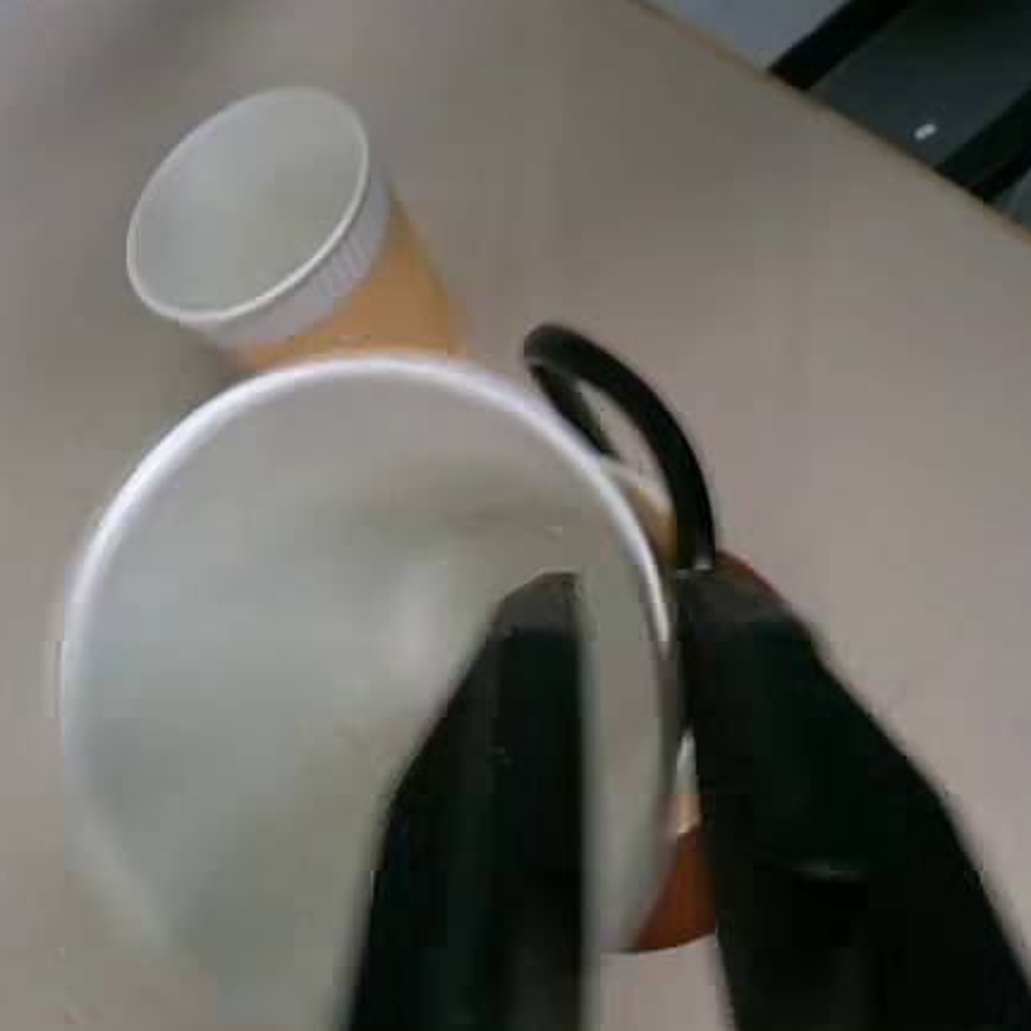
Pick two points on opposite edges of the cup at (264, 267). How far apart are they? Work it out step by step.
True span ≈ 6.7 cm
Endpoints: (164, 317), (398, 202)
Span in pixels = √((398 - 164)² + (317 - 202)²) = 261 px
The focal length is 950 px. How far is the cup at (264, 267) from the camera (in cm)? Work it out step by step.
Depth = focal length · true span / span in pixels = 950 · 6.7 / 261 = 24.4 cm
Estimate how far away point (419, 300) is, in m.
0.274
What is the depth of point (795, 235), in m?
0.280
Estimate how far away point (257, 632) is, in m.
0.132
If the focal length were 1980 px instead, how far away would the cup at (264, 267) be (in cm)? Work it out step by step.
Depth = focal length · true span / span in pixels = 1980 · 6.7 / 261 = 50.8 cm
